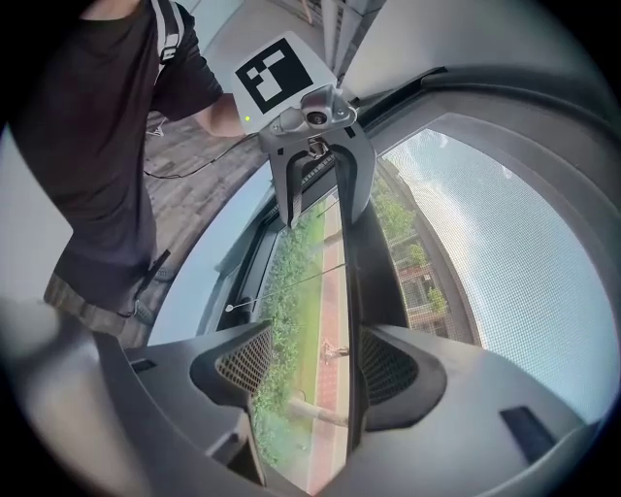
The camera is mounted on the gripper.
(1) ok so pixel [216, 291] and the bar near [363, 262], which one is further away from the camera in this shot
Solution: That's pixel [216, 291].
